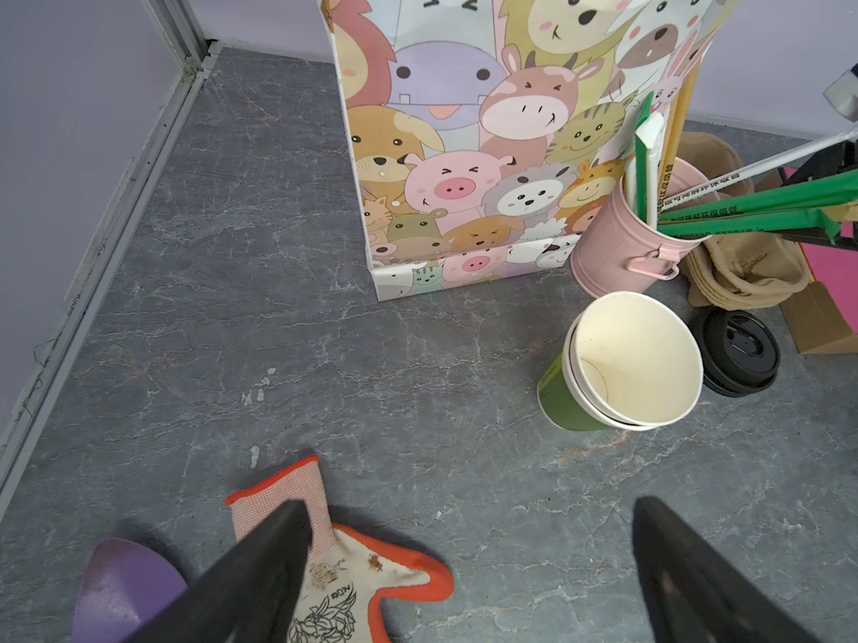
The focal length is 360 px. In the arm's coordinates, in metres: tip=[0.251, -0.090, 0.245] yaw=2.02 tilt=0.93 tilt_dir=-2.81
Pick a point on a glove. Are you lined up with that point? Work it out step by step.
Glove: at (343, 580)
Going straight down, the gripper lands at: (420, 510)
Gap right in the picture ≈ -0.054 m
Gap up in the picture ≈ -0.041 m
Picture right, in the arm's axes = (cos(yaw), sin(yaw)) = (cos(2.02), sin(2.02)) = (-0.434, 0.901)
Picture up, in the arm's axes = (-sin(yaw), cos(yaw)) = (-0.901, -0.434)
Move = gap right × picture right + gap up × picture up = -0.054 × (-0.434, 0.901) + (-0.041) × (-0.901, -0.434) = (0.060, -0.031) m
New position = tip + move = (0.251, -0.090) + (0.060, -0.031) = (0.311, -0.121) m
Length of the move = √(0.060² + (-0.031)²) = 0.068 m
Lined up (within 0.02 m)? 0.068 ≥ 0.02, so no
